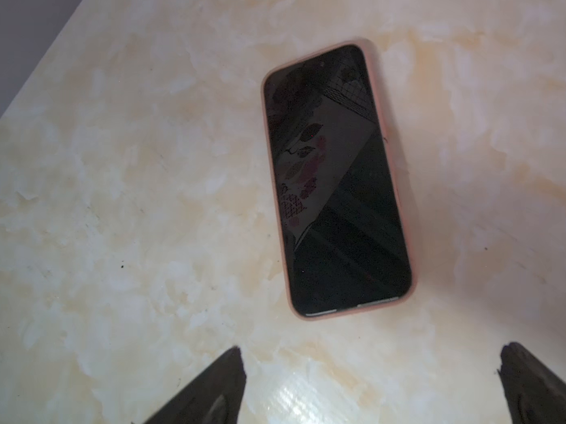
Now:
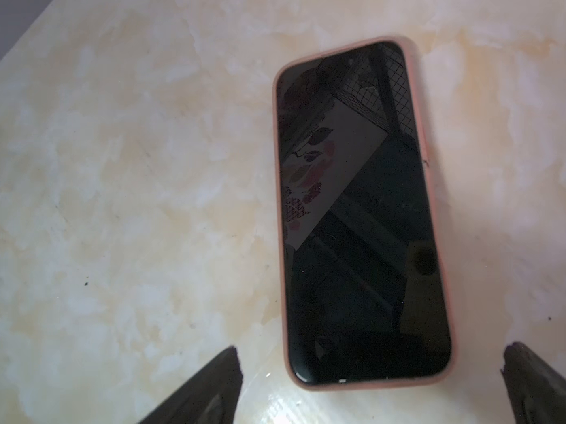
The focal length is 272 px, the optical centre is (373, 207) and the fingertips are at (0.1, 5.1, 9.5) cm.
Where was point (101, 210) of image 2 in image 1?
[127, 206]
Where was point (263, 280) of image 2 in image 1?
[266, 246]
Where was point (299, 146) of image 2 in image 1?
[292, 144]
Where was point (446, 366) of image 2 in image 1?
[409, 289]
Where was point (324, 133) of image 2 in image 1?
[314, 129]
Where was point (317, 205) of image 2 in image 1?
[314, 200]
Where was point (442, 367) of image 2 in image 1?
[406, 290]
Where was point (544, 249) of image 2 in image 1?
[480, 197]
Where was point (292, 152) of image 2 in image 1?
[285, 150]
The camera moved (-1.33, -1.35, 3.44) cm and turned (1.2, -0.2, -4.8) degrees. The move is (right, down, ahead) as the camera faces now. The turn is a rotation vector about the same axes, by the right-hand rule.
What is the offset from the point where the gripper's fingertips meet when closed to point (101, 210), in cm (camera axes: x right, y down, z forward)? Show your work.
Same point in image 1: (127, 206)
Lens distortion: small
Without the rotation = (127, 206) rotated by (-1.2, 0.2, 4.8) degrees = (130, 191)
Shift in x = 130 - 101 = 29 px
Pixels from centre = 130 - 373 = -243 px
Depth = (focal length * move right - pixels from centre * move ahead) / shift = (272 * (-1.33) - (-243) * 3.44) / 29 = (-361.76 - (-835.92)) / 29 = 474.16 / 29 = 16.4 cm
Right of the camera = (x - centre x) * depth / focal length = (101 - 373) * 16.4 / 272 = -16.4 cm
Down from the camera = (y - centre y) * depth / focal length = (210 - 207) * 16.4 / 272 = 0.2 cm
From the fingertips = (right, down, depth) - fingertips = (-16.4, 0.2, 16.4) - (0.1, 5.1, 9.5) = (-16.5, -4.9, 6.9) cm
Between the fingers? no
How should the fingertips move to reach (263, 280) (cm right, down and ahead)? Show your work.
Same point in image 1: (266, 246)
Lens distortion: small
Without the rotation = (266, 246) rotated by (-1.2, 0.2, 4.8) degrees = (264, 243)
Shift in y = 243 - 280 = -37 px
Pixels from centre = 243 - 207 = 36 px
Depth = (focal length * move down - pixels from centre * move ahead) / shift = (272 * (-1.35) - 36 * 3.44) / (-37) = (-367.2 - 123.84) / (-37) = -491.04 / (-37) = 13.3 cm
Right of the camera ≈ -5.4 cm
Down from the camera ≈ 3.3 cm
From the fingertips = (right, down, depth) - fingertips = (-5.4, 3.3, 13.3) - (0.1, 5.1, 9.5) = (-5.5, -1.8, 3.8) cm
Between the fingers? no
